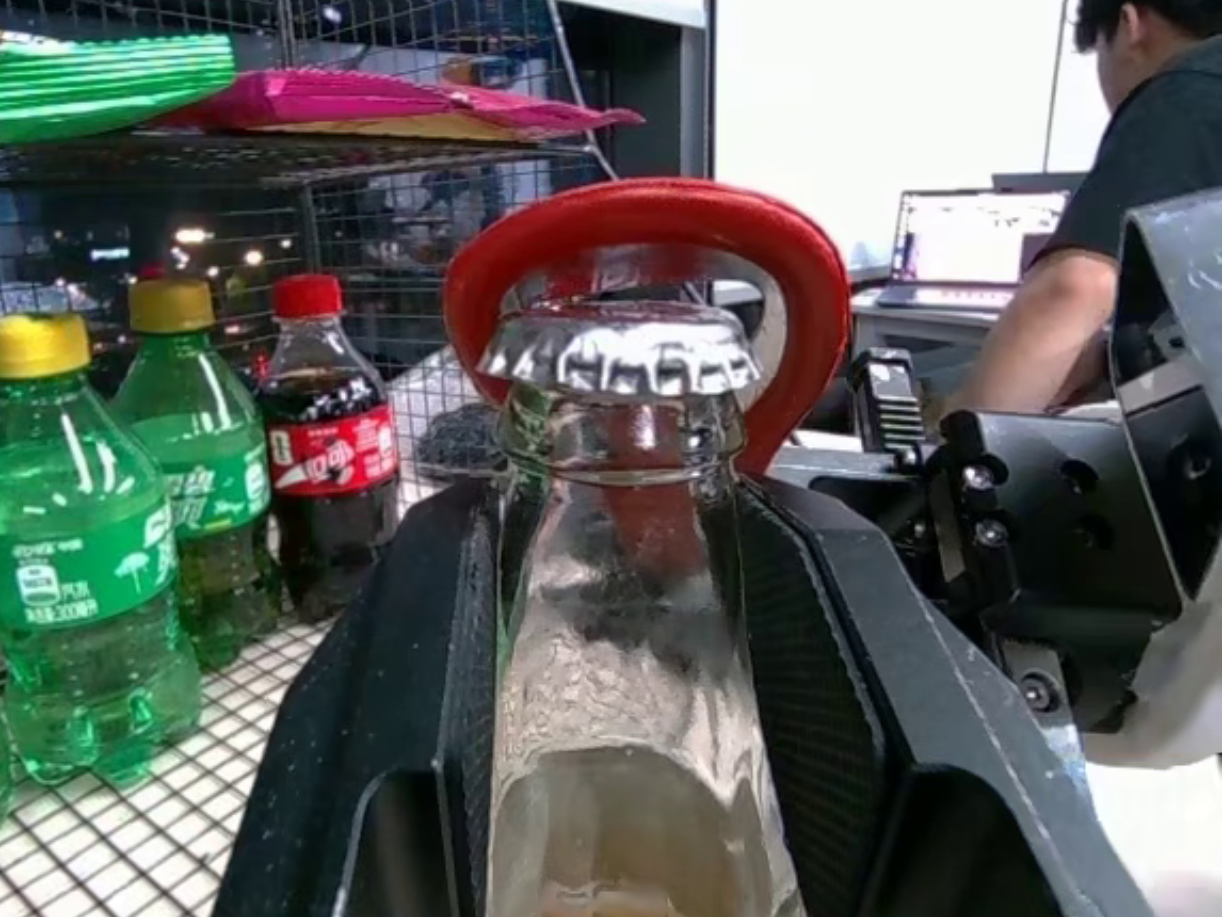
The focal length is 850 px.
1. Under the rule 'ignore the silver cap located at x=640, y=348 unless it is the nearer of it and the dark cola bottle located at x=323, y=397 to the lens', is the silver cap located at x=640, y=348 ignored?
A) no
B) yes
A
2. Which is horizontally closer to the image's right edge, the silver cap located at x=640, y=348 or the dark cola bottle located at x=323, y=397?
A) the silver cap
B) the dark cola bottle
A
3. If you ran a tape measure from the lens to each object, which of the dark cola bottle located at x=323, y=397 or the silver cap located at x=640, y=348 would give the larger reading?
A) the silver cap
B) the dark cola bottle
B
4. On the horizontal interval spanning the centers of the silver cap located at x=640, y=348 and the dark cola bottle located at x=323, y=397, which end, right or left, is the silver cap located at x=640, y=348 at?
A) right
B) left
A
